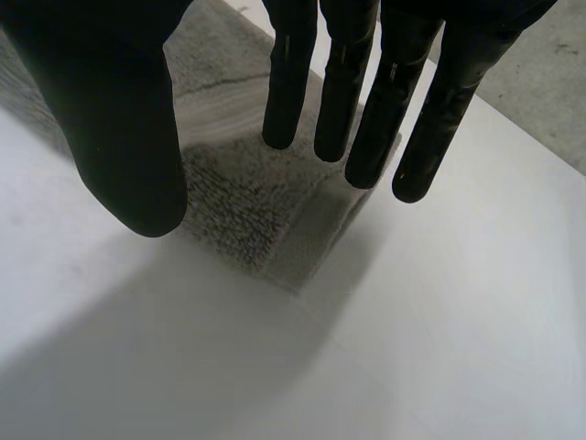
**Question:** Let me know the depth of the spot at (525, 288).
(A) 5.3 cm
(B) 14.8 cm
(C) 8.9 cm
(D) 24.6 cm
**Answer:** D

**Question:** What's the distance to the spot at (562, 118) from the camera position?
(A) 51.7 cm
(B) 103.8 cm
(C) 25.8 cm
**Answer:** A

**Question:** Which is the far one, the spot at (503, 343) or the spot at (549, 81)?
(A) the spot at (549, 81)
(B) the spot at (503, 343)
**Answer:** A

